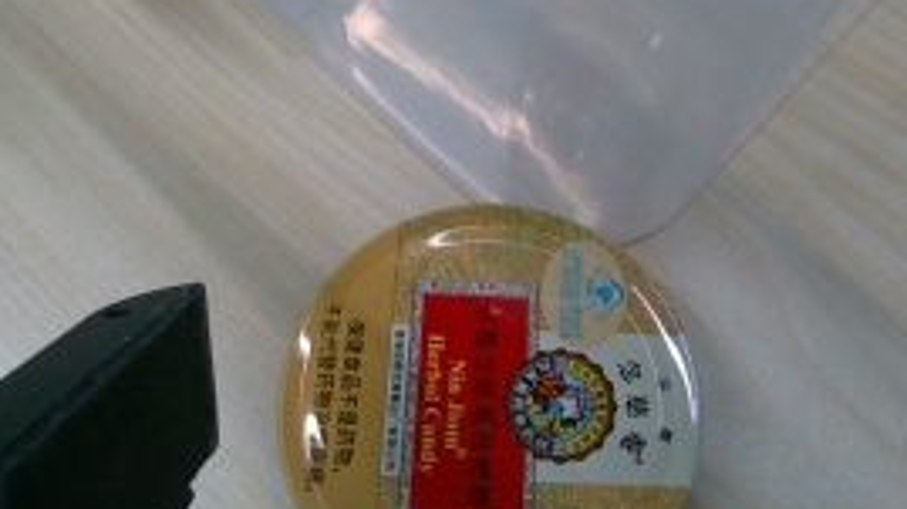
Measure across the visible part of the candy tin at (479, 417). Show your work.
Real span ~ 6.8 cm
Opposite edges: (281, 417), (696, 417)
Apparent span = 696 - 281 = 415 px
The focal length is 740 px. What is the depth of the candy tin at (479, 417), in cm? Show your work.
Distance from the camera = focal length * real span / apparent span = 740 * 6.8 / 415 = 12.1 cm
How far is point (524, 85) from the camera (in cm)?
16.6
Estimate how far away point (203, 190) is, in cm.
15.6
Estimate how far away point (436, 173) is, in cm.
15.9
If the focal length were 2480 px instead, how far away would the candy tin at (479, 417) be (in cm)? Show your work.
Distance from the camera = focal length * real span / apparent span = 2480 * 6.8 / 415 = 40.6 cm
